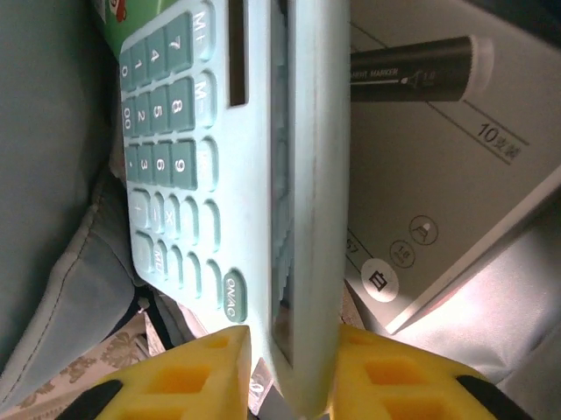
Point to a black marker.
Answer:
(421,70)

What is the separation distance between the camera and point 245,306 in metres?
0.097

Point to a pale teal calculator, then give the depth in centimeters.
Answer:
[219,174], 10.4 centimeters

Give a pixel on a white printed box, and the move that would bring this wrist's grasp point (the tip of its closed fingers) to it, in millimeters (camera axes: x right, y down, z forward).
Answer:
[438,193], offset (39, -40, -5)

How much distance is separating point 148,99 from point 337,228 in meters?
0.100

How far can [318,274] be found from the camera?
73 mm

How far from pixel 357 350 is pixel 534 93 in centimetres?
6.5

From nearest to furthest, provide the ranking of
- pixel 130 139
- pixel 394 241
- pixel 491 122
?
pixel 491 122 < pixel 394 241 < pixel 130 139

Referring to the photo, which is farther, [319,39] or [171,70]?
[171,70]

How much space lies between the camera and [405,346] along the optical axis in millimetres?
75

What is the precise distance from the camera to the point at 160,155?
12.9cm

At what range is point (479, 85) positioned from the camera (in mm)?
77

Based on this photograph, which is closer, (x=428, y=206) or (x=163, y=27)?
(x=428, y=206)

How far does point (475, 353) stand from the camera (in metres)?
0.117

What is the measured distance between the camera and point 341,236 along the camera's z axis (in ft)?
0.242

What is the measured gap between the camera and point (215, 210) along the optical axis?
0.356 feet

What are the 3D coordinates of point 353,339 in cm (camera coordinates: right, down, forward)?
(1.6, 3.0, 7.9)

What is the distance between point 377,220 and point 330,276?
0.036 m

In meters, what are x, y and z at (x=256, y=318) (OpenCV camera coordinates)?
(-0.007, 0.030, 0.093)

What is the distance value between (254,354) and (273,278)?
0.079 feet
